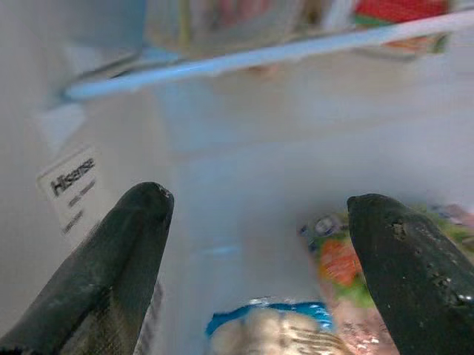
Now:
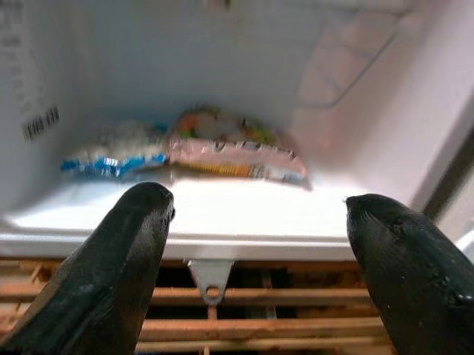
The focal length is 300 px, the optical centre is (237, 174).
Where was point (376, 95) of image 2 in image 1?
out of view
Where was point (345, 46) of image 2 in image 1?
out of view
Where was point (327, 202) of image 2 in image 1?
out of view
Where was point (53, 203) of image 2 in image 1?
out of view
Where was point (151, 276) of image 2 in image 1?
on the gripper
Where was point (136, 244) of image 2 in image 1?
on the gripper
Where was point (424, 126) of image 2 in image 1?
out of view
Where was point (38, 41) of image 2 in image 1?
hidden
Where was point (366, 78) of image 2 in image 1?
out of view
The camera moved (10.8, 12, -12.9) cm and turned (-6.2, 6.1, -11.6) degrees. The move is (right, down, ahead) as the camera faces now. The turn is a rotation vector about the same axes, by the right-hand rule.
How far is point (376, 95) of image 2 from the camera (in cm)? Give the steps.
Same point in image 1: out of view, so can't triangulate
Depth by eye ≈ 31.5 cm
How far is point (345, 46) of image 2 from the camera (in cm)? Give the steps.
Same point in image 1: out of view, so can't triangulate
Depth by eye ≈ 36.0 cm
